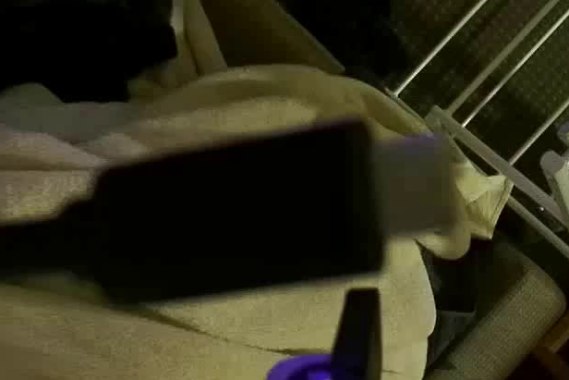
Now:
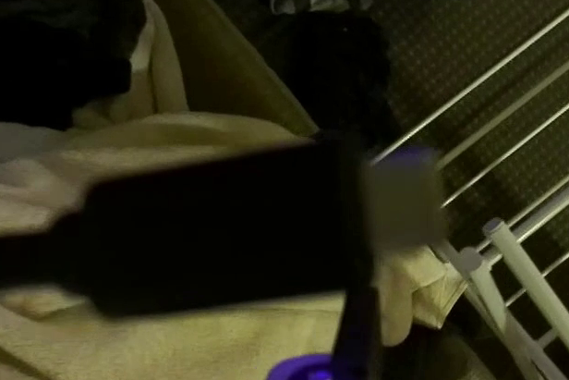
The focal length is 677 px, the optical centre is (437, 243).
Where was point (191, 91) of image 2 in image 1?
[223, 47]
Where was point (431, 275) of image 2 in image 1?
[478, 190]
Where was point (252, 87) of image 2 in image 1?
[278, 34]
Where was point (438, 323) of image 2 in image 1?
[488, 234]
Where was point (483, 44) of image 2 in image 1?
out of view
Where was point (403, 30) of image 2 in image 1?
out of view
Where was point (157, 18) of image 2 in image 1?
out of view
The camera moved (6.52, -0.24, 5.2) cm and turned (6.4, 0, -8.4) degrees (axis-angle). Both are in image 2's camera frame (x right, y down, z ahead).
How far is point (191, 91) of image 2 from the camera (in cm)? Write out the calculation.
Same point in image 1: (223, 47)
Lens distortion: small
Corrected for the turn = (223, 47) rotated by (-6.4, 0, 8.4) degrees = (254, 98)
Shift in x = 254 − 191 = 63 px
Pixels from centre = 254 − 437 = -183 px
Depth = (focal length × move right − pixels from centre × move ahead) ÷ shift = (677 × 6.52 − (-183) × 5.2) ÷ 63 = (4414.04 − (-951.6)) ÷ 63 = 5365.64 ÷ 63 = 85.2 cm
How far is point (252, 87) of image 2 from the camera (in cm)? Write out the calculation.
Same point in image 1: (278, 34)
Lens distortion: small
Corrected for the turn = (278, 34) rotated by (-6.4, 0, 8.4) degrees = (308, 94)
Shift in x = 308 − 252 = 56 px
Pixels from centre = 308 − 437 = -129 px
Depth = (focal length × move right − pixels from centre × move ahead) ÷ shift = (677 × 6.52 − (-129) × 5.2) ÷ 56 = (4414.04 − (-670.8)) ÷ 56 = 5084.84 ÷ 56 = 90.8 cm
